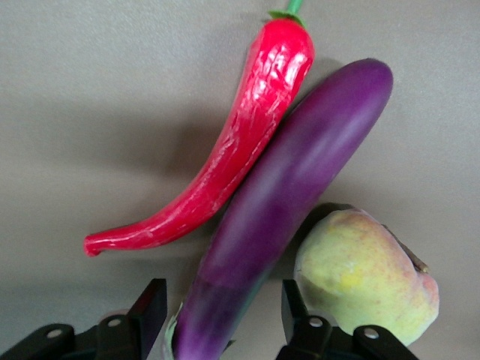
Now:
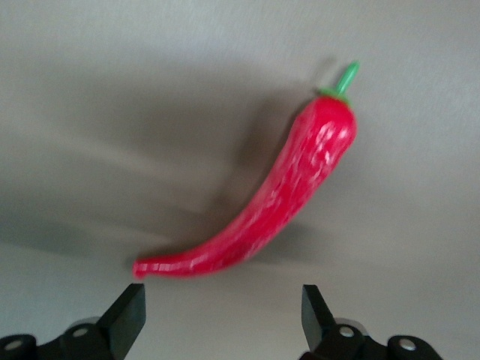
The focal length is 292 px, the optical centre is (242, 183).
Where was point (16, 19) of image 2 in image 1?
out of view
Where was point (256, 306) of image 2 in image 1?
hidden
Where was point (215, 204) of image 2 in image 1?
[168, 157]
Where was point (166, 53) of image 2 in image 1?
out of view
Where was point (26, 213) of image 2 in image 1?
out of view
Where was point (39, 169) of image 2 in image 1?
out of view
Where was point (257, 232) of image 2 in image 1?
[217, 178]
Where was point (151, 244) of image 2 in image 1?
[102, 216]
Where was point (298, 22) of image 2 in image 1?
out of view
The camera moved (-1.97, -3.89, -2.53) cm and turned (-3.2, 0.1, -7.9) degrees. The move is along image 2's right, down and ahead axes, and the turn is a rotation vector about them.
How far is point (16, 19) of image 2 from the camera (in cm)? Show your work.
Same point in image 1: out of view, so can't triangulate
Estimated depth ~ 12.2 cm
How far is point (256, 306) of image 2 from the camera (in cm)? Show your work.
Same point in image 1: hidden, so can't triangulate
Estimated depth ~ 21.1 cm
